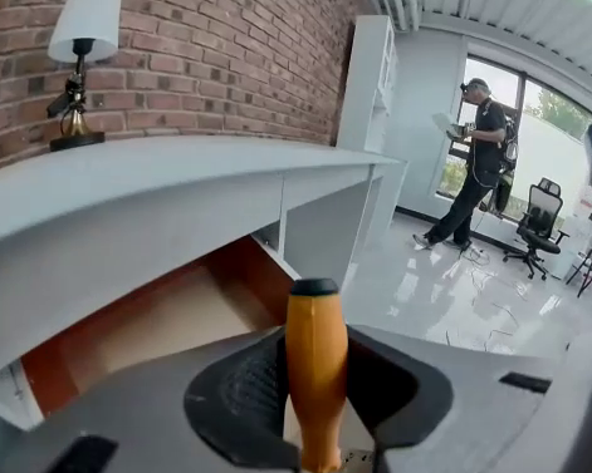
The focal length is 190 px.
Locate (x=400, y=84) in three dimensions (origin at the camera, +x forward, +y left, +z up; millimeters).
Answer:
(1976, -1400, 2140)

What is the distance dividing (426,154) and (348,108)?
1615 millimetres

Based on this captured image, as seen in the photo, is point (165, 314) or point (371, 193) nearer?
point (165, 314)

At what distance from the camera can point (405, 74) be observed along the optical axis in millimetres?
1889

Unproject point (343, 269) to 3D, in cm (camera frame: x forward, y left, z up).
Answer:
(84.4, -21.7, -15.1)

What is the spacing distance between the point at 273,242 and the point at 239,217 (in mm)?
92

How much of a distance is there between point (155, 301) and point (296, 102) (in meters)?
1.191

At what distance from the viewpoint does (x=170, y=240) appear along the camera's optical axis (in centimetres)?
12.0

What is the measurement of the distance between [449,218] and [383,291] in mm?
1108

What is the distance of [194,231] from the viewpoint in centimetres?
13.6

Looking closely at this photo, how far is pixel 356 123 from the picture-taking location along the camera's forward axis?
54.21 inches

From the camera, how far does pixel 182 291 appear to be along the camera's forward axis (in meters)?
0.260

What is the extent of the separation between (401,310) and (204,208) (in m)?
1.141

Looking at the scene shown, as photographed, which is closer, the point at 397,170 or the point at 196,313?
the point at 196,313

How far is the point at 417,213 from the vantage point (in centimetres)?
247.7

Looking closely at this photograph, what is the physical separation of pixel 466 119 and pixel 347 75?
7.137ft

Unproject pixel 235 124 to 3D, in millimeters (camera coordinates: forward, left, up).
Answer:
(741, 268, 479)

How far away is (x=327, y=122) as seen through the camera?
4.567 feet

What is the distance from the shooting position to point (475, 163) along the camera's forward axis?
1.117 meters

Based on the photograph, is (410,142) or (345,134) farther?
(410,142)

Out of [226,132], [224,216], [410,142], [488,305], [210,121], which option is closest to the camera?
[224,216]

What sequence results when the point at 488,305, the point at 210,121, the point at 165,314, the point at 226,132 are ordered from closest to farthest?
the point at 165,314 < the point at 210,121 < the point at 226,132 < the point at 488,305

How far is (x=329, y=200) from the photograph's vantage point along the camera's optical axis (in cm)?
76.0
